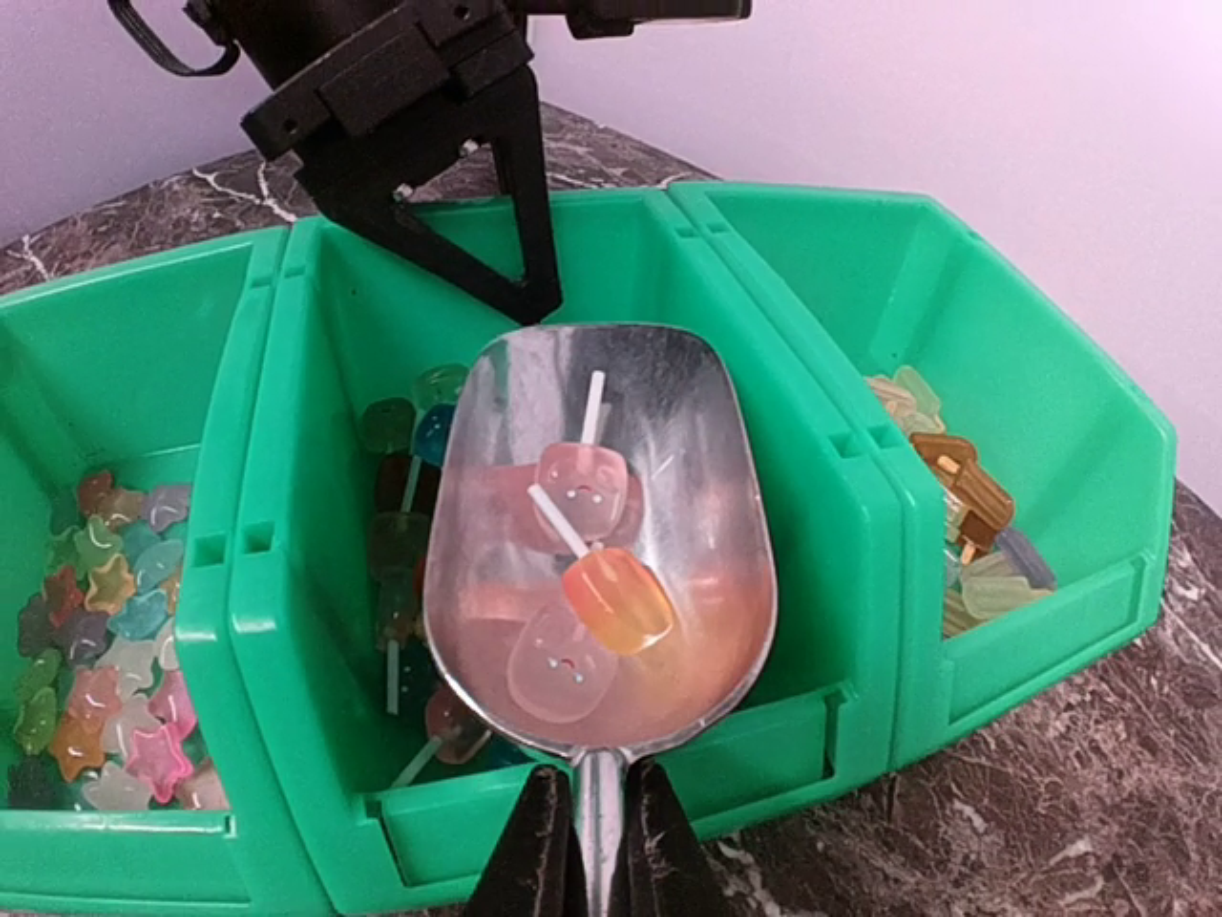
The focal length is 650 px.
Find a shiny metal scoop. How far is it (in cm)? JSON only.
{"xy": [562, 400], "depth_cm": 12.5}
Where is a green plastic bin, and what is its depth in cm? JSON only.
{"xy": [871, 281], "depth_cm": 24.5}
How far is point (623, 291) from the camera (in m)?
0.218
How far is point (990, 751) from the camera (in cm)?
18.6
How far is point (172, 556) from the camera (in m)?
0.176
